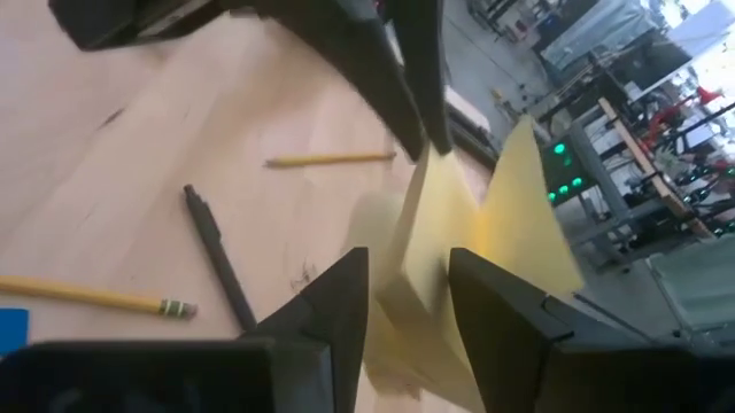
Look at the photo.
pixel (x=342, y=327) observed depth	72 millimetres
distance camera to pixel (x=319, y=84)	448 millimetres
lens-to-pixel (x=338, y=345) distance	71 millimetres
